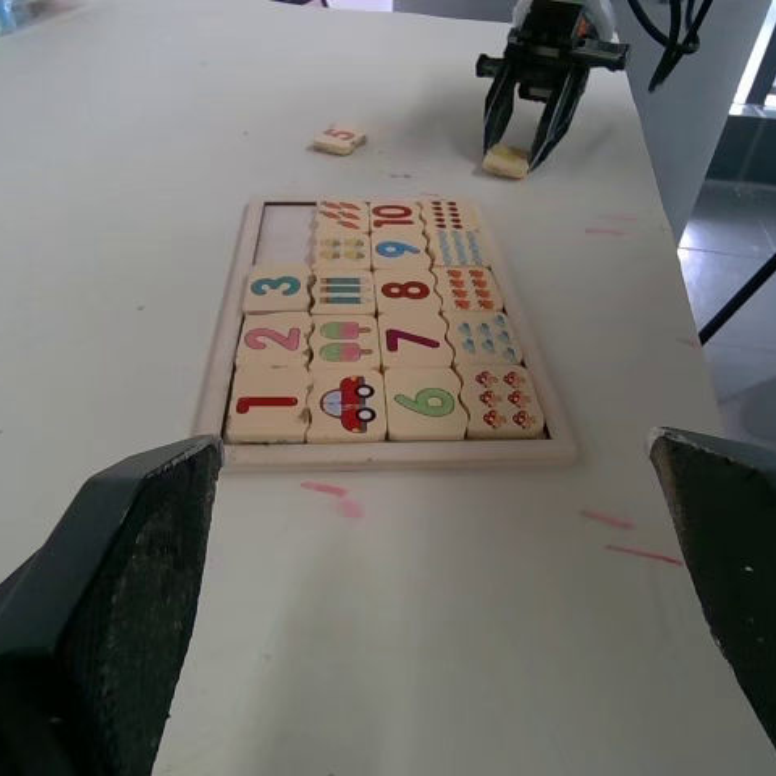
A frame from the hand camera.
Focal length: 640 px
i need the depth for the rectangular light-wood puzzle board
Report lengths in millimetres.
~254mm
narrower than 39mm, the pale square wooden tile located at (x=275, y=338)? Reply YES or NO.
YES
What's the camera's distance to the pale square wooden tile located at (x=275, y=338), in millimetres?
~254mm
